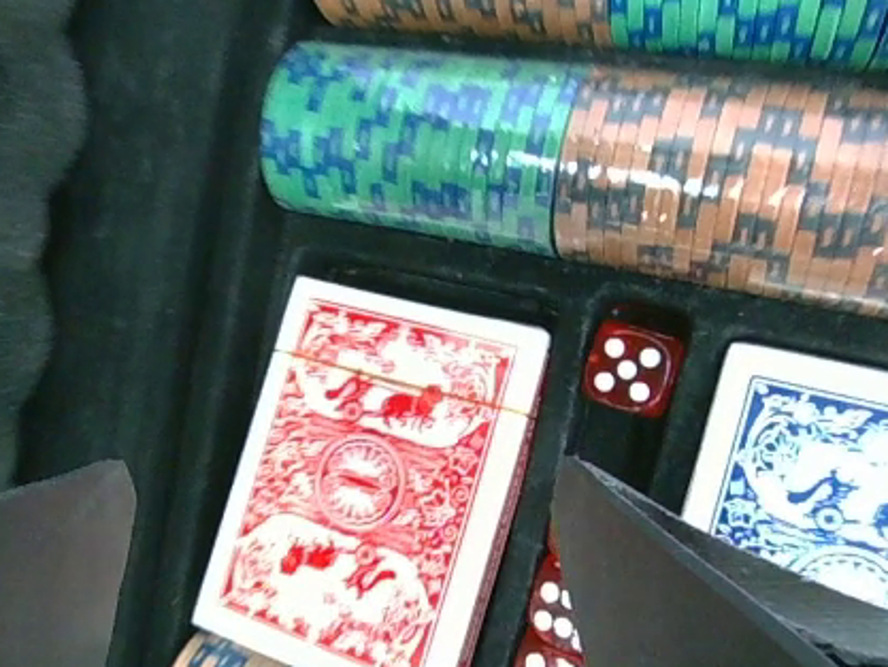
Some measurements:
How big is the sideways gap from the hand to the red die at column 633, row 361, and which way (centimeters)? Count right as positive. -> 6.3
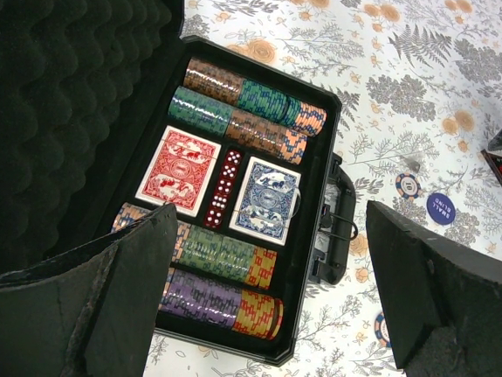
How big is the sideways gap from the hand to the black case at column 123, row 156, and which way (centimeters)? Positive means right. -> -14.5
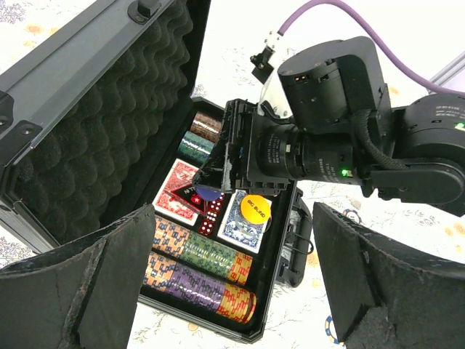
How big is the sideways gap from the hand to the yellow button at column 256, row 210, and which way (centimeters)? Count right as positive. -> 3.2
